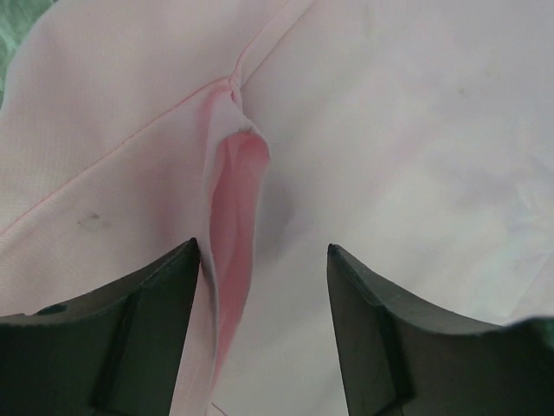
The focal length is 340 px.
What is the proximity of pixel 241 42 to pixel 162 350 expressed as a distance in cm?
14.0

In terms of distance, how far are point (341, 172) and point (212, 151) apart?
7.5cm

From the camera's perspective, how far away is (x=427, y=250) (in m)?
0.225

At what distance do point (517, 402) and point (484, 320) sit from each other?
10.30 inches

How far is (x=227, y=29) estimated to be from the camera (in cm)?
16.1

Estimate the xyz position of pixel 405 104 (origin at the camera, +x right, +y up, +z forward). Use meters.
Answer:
(0.078, 0.064, 0.204)

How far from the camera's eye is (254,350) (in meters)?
0.188

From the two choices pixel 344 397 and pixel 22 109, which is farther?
pixel 344 397

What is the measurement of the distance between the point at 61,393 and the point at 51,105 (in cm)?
12.3

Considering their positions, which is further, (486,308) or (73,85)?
(486,308)

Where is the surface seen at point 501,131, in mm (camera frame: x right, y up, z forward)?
(159, 56, 237)

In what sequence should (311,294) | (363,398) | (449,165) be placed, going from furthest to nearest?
(449,165) → (311,294) → (363,398)

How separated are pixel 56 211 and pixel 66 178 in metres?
0.015

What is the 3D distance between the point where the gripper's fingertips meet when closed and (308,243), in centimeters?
4.9

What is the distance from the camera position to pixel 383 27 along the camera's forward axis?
0.192m

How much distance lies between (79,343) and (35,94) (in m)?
0.122

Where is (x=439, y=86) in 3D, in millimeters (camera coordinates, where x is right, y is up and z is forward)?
(103, 78, 211)

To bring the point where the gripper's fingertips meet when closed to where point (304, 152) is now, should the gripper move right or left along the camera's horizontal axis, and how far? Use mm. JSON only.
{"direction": "right", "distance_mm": 21}

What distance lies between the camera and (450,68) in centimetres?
21.3

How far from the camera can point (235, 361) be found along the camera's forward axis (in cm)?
18.5

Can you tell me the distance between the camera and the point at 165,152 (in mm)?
158

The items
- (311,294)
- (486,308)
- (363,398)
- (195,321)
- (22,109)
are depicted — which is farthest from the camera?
(486,308)

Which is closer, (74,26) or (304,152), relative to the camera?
(74,26)

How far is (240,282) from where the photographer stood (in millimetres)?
175

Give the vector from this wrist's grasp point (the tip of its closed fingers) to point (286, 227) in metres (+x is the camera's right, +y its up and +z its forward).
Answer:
(0.012, 0.008, 0.036)

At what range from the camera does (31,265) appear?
14.4 centimetres

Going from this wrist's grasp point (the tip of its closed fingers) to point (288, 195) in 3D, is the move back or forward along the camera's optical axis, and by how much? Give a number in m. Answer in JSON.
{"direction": "forward", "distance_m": 0.034}
